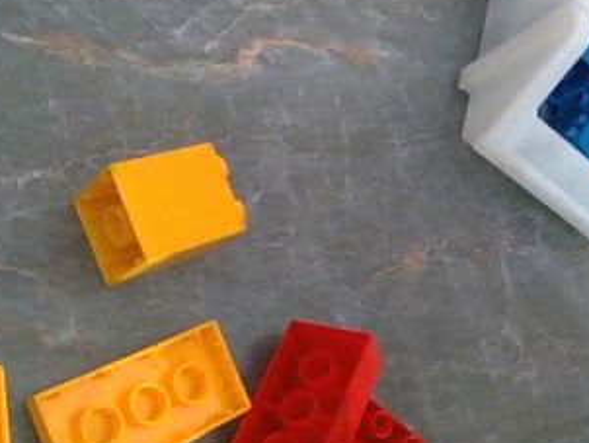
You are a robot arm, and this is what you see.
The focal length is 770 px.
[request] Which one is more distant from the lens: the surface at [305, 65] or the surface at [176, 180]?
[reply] The surface at [305, 65] is the more distant one.
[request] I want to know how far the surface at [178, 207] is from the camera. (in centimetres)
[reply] It's 24 cm away.
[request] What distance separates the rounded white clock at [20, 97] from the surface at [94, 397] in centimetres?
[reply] I can't see the rounded white clock here.
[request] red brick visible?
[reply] yep
